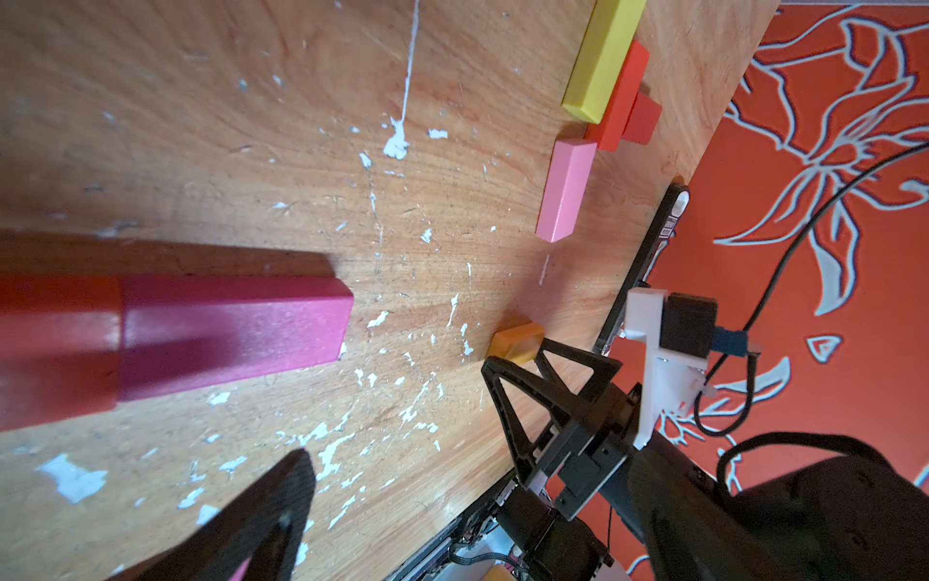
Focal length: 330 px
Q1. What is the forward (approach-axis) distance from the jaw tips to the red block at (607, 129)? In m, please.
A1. 0.168 m

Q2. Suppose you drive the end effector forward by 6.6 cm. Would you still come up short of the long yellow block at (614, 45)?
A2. Yes

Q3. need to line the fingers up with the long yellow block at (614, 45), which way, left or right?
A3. Right

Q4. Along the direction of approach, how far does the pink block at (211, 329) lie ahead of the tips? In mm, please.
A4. 13 mm

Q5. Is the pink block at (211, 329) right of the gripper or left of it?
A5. Left

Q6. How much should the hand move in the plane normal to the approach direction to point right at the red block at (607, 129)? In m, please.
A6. Right by 0.090 m, up by 0.074 m

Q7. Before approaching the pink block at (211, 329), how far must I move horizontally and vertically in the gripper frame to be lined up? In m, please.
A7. Left by 0.072 m, up by 0.036 m

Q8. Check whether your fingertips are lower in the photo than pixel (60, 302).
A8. Yes

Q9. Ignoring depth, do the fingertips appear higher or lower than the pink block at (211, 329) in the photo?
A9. Lower

